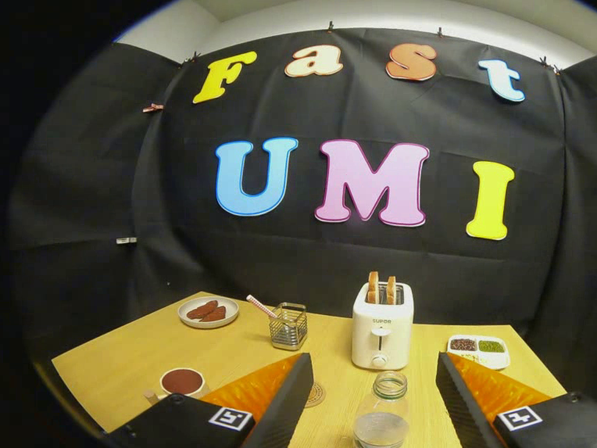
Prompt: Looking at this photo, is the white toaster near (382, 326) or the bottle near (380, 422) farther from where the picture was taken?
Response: white toaster

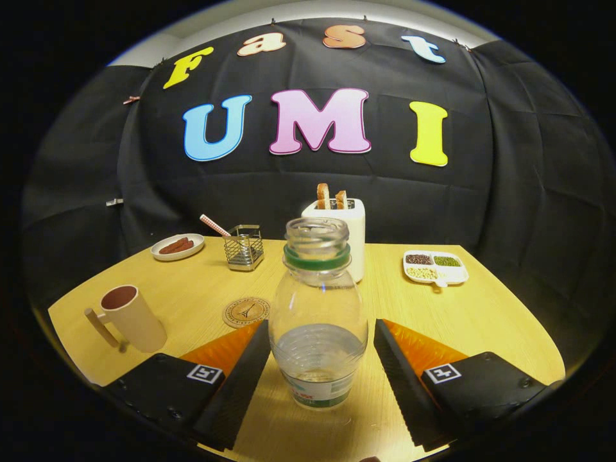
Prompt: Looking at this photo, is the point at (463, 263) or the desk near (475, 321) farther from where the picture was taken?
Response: point at (463, 263)

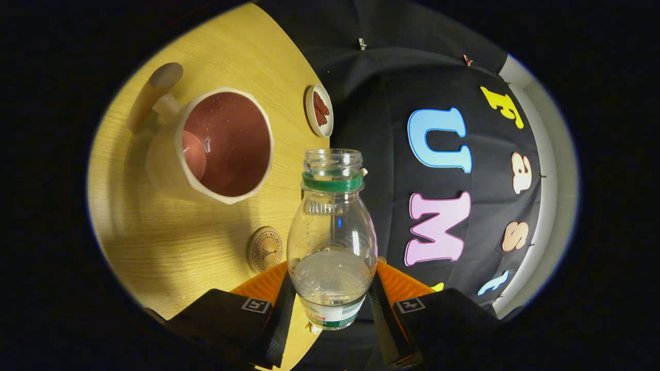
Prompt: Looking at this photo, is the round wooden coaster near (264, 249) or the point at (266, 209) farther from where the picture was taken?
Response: point at (266, 209)

